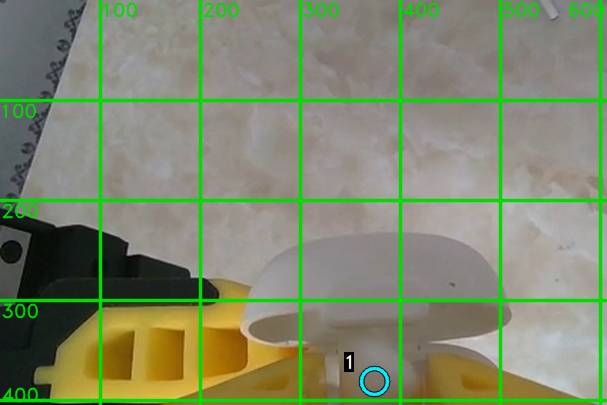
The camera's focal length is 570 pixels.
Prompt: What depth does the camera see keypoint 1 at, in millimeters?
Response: 88

